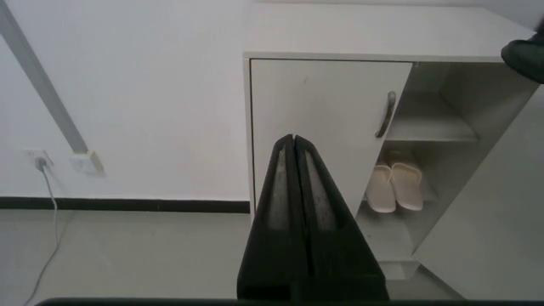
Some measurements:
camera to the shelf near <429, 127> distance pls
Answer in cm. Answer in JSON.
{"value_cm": 61.6}

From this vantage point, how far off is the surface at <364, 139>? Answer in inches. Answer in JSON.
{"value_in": 19.6}

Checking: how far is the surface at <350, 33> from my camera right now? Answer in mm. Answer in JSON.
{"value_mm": 440}

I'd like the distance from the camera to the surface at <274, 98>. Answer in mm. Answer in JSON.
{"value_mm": 429}

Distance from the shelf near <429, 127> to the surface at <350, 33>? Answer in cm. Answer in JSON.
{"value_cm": 31.5}

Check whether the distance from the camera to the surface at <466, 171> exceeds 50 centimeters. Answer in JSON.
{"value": true}

